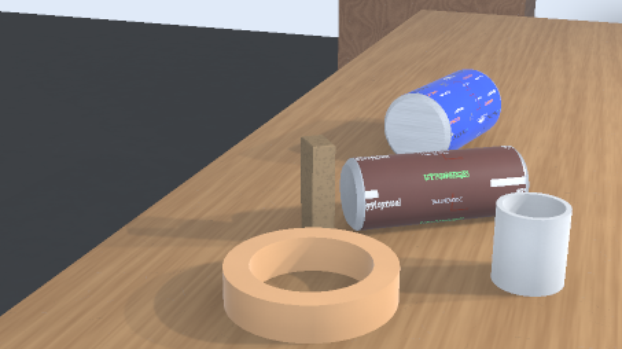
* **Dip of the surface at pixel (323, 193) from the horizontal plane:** 90°
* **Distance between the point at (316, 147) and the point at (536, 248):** 16cm
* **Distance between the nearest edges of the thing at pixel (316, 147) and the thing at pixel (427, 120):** 16cm
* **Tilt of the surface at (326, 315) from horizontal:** 90°
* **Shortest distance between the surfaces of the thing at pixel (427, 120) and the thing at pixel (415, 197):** 7cm
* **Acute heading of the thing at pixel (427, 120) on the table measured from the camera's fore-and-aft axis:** 34°
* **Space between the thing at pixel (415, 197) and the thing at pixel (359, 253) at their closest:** 4cm
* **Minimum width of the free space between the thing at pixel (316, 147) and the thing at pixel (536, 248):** 11cm
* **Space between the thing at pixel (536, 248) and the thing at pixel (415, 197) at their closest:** 6cm
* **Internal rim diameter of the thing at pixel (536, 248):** 4cm
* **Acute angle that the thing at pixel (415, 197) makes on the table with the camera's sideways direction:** 14°
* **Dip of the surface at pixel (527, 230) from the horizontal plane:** 90°
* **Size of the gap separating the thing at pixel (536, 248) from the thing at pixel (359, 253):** 7cm
